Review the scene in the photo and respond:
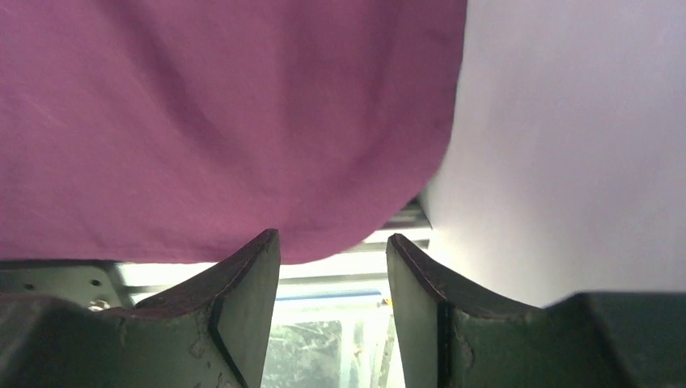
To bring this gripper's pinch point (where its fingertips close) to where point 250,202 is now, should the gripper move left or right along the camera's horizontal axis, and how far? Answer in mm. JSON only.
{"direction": "left", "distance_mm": 51}

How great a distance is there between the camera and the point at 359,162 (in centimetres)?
20.6

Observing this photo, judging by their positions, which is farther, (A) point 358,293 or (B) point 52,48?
(A) point 358,293

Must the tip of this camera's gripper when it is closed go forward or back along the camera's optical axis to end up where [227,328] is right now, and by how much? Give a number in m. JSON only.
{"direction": "back", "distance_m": 0.070}

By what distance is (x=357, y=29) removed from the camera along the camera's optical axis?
6.61 inches

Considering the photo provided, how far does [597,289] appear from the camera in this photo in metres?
0.107

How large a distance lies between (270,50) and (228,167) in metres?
0.069

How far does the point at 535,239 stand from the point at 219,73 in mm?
159

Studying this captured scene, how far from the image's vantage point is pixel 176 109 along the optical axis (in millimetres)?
178

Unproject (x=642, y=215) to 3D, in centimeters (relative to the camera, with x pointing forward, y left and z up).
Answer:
(9.0, -7.9, -0.4)

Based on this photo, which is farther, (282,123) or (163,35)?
(282,123)

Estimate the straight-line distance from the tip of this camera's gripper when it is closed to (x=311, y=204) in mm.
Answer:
73

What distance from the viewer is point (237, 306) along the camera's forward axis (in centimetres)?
8.7

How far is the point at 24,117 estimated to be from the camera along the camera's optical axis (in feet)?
0.568

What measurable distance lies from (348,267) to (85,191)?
17.1 centimetres

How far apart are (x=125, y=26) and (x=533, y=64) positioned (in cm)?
17.2

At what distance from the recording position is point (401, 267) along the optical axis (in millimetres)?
113

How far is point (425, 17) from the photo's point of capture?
16.9cm

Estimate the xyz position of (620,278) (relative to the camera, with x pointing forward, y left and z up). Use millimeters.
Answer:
(99, -81, -23)

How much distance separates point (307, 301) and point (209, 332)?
0.209 m

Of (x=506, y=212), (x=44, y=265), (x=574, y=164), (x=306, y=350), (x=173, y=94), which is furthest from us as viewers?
(x=306, y=350)

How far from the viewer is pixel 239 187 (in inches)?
8.17

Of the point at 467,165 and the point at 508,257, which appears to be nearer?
the point at 508,257

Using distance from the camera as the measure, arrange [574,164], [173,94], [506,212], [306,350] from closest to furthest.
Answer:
[574,164] → [506,212] → [173,94] → [306,350]

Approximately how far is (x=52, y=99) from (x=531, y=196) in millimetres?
224

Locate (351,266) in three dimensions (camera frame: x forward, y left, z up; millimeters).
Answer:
(255, -9, -50)

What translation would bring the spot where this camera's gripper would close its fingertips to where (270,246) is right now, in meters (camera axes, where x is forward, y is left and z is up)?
(-0.020, 0.022, 0.000)
